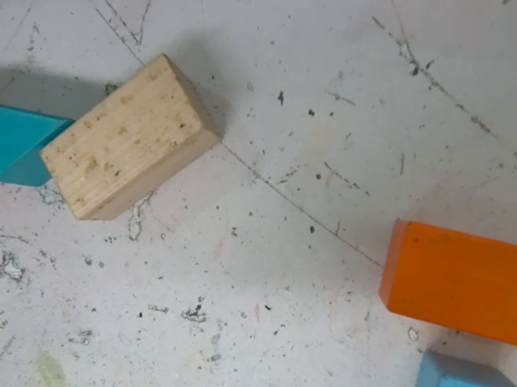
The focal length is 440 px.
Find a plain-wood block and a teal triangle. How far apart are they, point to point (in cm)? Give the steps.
Plain-wood block: pixel (146, 131), depth ≈ 16.0 cm
Teal triangle: pixel (6, 134), depth ≈ 16.9 cm
Difference in the image plane ≈ 5.6 cm
Depth difference = 16.9 - 16.0 = 0.9 cm
Straight-line distance = √(difference in the image plane² + depth difference²) = √(5.6² + 0.9²) = 5.7 cm
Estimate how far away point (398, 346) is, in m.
0.18
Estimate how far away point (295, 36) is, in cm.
17.7
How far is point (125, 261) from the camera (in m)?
0.20
